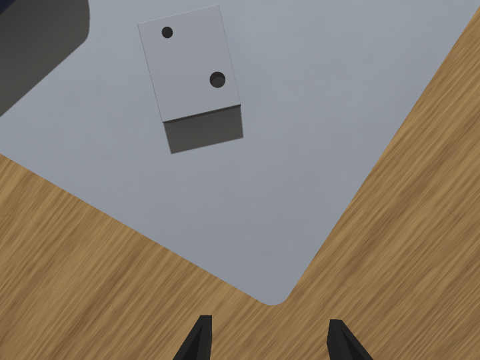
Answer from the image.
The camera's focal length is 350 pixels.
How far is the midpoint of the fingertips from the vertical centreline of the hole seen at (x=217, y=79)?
approximately 10.6cm

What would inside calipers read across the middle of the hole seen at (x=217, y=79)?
approximately 1.2cm

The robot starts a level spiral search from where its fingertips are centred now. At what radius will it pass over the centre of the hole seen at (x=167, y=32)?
approximately 15.0cm

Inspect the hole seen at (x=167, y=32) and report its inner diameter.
approximately 0.8cm

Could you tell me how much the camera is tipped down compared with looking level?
approximately 82°

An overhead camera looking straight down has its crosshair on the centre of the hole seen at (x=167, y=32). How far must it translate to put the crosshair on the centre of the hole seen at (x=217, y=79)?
approximately 4.9cm

